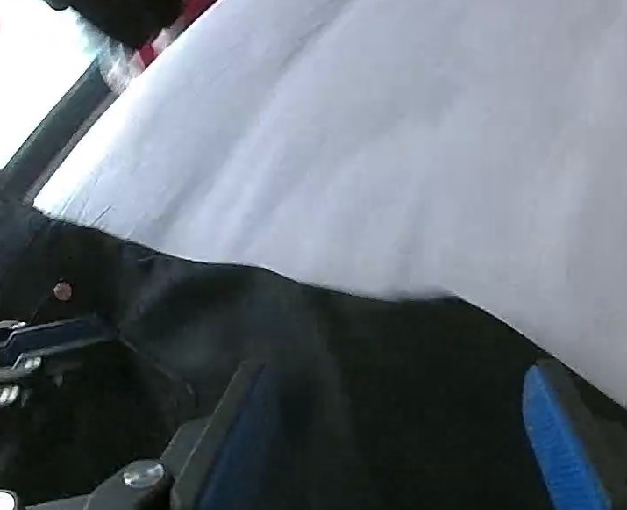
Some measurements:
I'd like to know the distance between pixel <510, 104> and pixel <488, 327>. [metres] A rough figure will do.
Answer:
0.16 metres
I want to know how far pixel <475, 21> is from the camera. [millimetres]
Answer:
381 millimetres
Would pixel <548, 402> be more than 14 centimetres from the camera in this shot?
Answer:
no
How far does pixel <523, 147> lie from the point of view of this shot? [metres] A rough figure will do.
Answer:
0.30 metres
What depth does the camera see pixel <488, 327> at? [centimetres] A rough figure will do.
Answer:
24 centimetres
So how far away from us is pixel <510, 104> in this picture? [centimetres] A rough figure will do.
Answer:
32 centimetres
